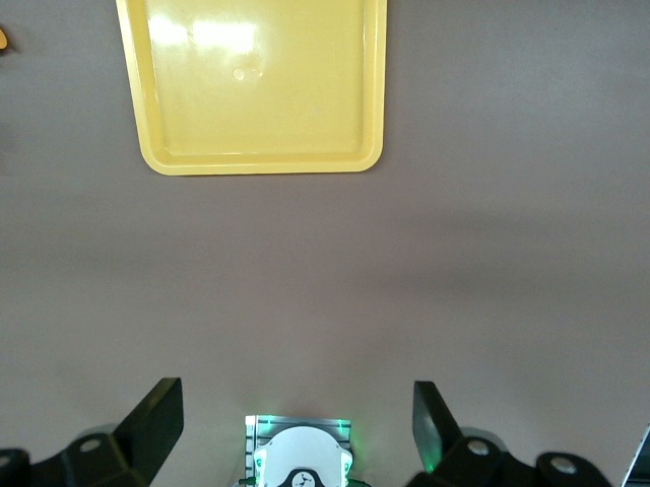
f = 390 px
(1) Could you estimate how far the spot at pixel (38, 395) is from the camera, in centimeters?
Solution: 70.5 centimeters or so.
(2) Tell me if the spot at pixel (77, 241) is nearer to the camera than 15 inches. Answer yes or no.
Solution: No.
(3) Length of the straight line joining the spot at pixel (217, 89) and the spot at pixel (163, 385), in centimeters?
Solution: My estimate is 48.9 centimeters.
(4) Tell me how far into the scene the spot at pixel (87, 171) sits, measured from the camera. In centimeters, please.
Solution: Maybe 57.6 centimeters.
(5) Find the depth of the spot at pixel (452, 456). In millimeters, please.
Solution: It's about 103 millimeters away.
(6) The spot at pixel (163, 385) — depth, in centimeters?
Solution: 14.0 centimeters or so.
